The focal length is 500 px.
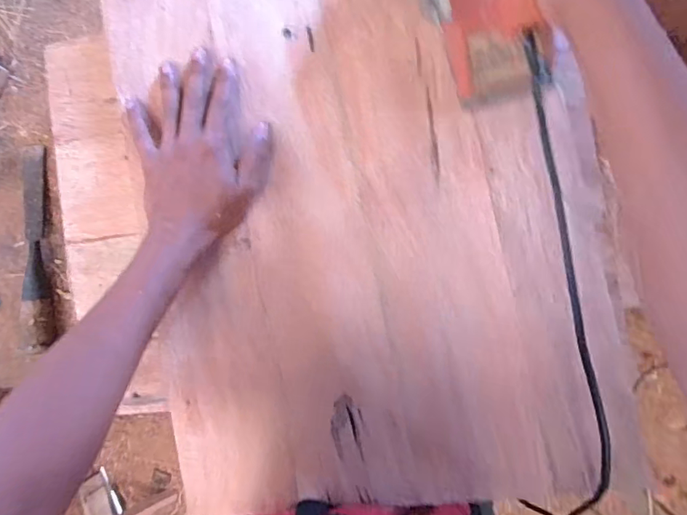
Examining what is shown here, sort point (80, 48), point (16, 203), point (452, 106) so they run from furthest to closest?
point (16, 203), point (80, 48), point (452, 106)

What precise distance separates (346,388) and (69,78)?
424 millimetres

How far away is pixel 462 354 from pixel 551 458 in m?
0.107

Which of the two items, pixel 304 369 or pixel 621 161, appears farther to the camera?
pixel 304 369

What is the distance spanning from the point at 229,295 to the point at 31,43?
16.78 inches

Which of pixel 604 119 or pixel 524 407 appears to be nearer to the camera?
pixel 604 119

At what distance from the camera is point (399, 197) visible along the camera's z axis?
1.455 feet

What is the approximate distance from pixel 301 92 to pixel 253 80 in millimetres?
47

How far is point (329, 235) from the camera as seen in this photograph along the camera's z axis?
45.0 centimetres

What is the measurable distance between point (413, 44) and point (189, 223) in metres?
0.251

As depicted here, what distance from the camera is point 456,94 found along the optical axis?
430mm

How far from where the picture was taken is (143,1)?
45.0 centimetres

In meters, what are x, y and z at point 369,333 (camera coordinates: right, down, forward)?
(0.021, 0.065, 0.458)

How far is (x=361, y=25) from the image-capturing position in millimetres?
431

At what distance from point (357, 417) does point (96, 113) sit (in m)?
0.398

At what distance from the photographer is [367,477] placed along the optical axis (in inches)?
18.62

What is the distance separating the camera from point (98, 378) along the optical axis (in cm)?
35.0

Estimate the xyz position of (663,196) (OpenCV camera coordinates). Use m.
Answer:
(0.169, -0.035, 0.286)

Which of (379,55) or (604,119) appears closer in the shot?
(604,119)

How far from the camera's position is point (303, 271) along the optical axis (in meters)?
0.454

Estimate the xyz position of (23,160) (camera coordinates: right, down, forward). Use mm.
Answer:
(-397, -119, 563)

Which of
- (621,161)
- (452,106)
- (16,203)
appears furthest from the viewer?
(16,203)

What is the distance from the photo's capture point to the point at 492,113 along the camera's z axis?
1.407 ft
